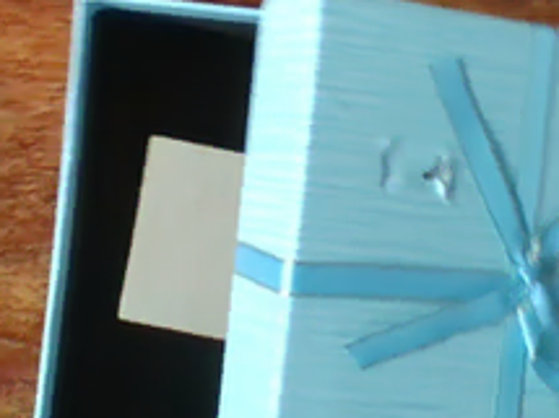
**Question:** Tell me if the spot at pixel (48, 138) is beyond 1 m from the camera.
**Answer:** No

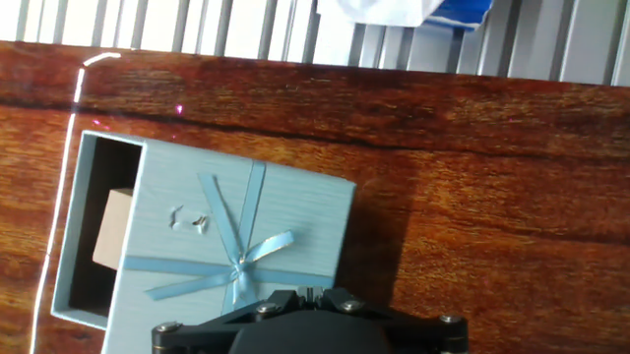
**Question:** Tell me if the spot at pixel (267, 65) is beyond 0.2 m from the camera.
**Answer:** Yes

